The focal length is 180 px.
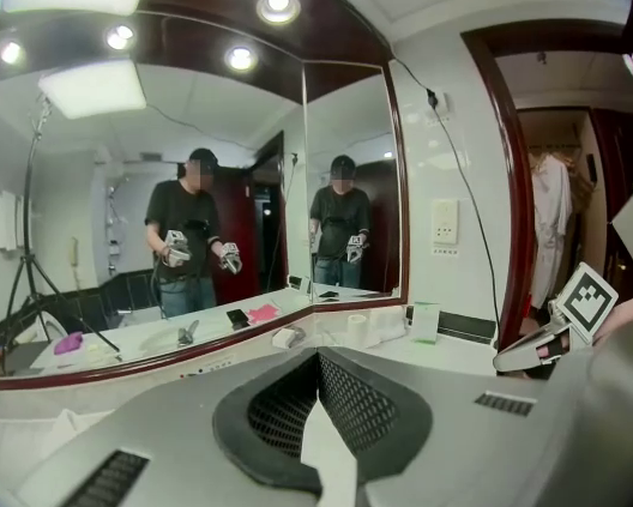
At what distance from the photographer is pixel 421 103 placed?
1.692 feet

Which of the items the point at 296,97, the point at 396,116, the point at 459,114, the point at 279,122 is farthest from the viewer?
the point at 279,122

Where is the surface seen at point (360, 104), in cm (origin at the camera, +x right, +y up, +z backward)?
(22.4, 76.2, -76.2)

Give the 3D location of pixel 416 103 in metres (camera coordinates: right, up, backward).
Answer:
(0.387, 0.582, -0.529)

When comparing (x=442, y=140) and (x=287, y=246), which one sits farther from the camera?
(x=287, y=246)

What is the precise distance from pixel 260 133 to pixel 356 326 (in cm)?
167.7

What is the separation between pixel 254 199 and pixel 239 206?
0.191m

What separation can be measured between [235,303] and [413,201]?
3.477 feet

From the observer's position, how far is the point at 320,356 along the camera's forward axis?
9.9 centimetres

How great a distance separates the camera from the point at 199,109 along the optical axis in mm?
979

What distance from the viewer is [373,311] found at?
650 mm

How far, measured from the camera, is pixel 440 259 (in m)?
0.572

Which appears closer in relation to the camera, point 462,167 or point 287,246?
point 462,167

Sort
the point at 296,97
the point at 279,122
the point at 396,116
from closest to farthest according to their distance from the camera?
the point at 396,116 → the point at 296,97 → the point at 279,122

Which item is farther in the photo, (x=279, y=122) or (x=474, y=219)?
(x=279, y=122)

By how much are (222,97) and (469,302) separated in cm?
174.0

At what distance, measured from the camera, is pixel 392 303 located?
670 mm

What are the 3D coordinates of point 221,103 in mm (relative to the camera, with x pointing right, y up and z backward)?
(-670, 1064, -972)

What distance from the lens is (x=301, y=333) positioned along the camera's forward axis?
54.7cm

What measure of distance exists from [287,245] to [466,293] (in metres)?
1.081

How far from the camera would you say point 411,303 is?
0.668 metres

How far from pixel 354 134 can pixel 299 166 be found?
0.404 m

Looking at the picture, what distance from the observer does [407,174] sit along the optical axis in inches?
24.44
